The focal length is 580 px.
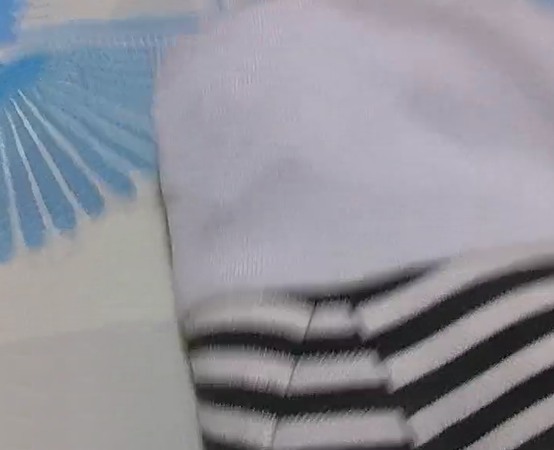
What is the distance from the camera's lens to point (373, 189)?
17.2cm

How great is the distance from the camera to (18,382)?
0.192 meters

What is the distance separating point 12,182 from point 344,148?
0.521ft

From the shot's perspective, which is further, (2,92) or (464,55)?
(2,92)

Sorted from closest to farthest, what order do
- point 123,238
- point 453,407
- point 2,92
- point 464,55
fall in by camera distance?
1. point 453,407
2. point 464,55
3. point 123,238
4. point 2,92

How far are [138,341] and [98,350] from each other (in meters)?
0.016

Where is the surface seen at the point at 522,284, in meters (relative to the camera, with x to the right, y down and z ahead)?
(0.068, 0.015, 0.150)

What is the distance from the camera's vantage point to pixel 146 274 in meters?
0.228

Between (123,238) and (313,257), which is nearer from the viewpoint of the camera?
(313,257)

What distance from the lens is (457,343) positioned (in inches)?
5.72

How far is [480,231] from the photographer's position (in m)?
0.162

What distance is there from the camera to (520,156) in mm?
183

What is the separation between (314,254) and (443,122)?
63mm

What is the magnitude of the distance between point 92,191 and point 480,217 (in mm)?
167

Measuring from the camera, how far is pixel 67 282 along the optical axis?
220mm

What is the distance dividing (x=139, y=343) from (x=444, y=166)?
0.413ft

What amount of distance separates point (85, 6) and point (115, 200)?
170mm

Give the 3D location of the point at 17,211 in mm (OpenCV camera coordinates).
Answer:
(-115, -10, 238)

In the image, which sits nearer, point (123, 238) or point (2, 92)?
point (123, 238)

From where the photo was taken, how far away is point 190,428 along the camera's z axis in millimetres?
191

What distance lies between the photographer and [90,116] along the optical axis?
28.0 cm

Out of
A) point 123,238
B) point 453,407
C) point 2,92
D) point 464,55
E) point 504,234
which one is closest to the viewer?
point 453,407

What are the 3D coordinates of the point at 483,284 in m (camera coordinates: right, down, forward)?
(0.057, 0.015, 0.151)
